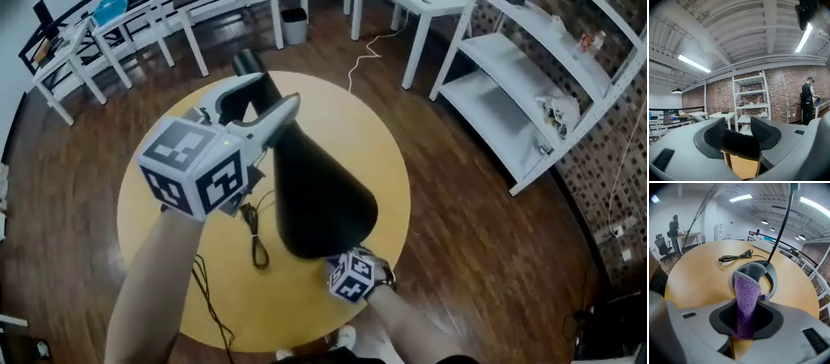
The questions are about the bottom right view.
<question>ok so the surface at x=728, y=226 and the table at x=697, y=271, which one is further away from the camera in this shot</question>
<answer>The surface at x=728, y=226 is more distant.</answer>
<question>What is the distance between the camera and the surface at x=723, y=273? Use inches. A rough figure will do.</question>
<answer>It's about 7 inches away.</answer>
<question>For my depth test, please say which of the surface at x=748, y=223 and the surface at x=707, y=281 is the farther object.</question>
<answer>The surface at x=748, y=223 is more distant.</answer>
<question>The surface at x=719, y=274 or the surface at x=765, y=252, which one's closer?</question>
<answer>The surface at x=719, y=274 is closer to the camera.</answer>
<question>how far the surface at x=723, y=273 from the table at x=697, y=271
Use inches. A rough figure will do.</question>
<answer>Roughly 4 inches.</answer>
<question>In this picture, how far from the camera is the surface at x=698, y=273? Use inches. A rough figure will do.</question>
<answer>I'd estimate 6 inches.</answer>
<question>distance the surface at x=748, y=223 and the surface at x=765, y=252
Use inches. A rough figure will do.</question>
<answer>Close to 203 inches.</answer>
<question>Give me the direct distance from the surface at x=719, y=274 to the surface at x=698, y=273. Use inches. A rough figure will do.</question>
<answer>Somewhere around 3 inches.</answer>
